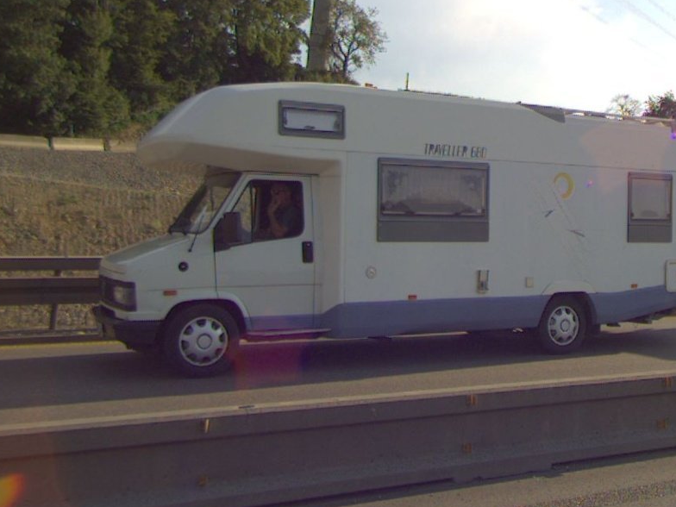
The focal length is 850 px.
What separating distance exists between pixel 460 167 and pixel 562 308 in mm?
2093

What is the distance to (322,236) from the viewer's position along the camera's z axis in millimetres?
8598

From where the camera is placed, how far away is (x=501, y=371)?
8.18 meters

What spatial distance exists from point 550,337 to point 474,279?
50.5 inches

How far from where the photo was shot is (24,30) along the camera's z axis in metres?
77.2

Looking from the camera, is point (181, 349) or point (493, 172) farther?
point (493, 172)

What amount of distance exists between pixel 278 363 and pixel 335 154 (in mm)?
2032

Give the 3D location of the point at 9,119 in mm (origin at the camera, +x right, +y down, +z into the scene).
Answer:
(-28413, -11494, 81289)

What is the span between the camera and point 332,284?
854 centimetres

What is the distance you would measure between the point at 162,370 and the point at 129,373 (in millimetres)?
316

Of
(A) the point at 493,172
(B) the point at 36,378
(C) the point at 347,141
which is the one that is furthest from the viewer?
(A) the point at 493,172

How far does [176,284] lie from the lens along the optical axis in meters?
8.20

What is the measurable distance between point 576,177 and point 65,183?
6072cm

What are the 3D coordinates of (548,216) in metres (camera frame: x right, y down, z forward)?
(2.41, -0.39, 9.45)

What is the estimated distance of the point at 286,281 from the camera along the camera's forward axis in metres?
8.55

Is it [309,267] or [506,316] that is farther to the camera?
[506,316]

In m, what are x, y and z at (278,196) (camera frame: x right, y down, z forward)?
(-0.57, -0.57, 8.99)

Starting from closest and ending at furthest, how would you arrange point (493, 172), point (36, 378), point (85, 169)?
point (36, 378)
point (493, 172)
point (85, 169)

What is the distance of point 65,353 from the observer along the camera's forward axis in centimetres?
920

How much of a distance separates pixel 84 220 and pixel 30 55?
2149cm

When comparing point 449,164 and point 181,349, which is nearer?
point 181,349

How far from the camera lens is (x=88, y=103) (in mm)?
83019

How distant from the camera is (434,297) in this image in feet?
29.4
